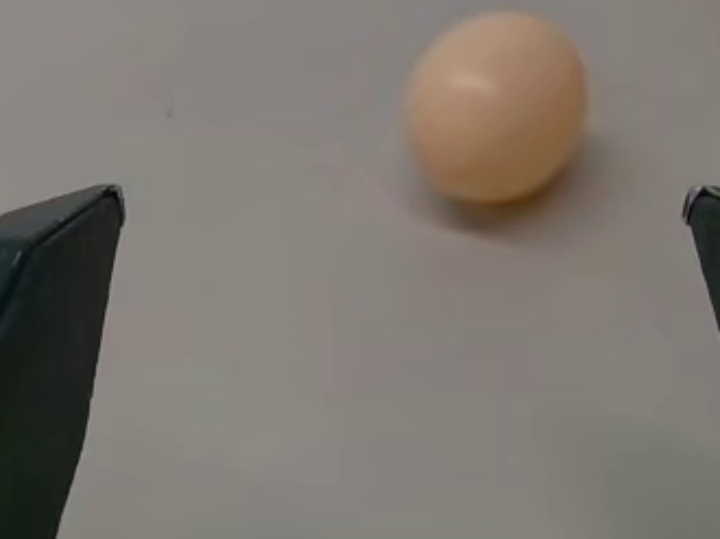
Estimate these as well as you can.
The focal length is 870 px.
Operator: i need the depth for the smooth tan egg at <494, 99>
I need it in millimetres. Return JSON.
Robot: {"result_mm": 180}
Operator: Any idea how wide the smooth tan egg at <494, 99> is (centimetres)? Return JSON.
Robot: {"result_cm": 4.0}
